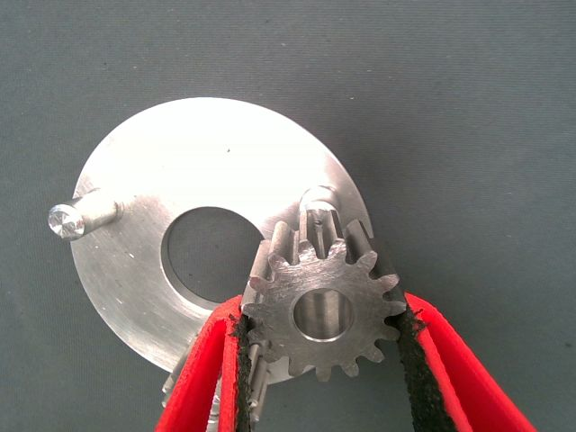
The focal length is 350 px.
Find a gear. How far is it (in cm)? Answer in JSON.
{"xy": [317, 301], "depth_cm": 9.1}
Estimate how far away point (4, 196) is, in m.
0.157
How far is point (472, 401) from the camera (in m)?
0.065
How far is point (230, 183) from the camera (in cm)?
13.7
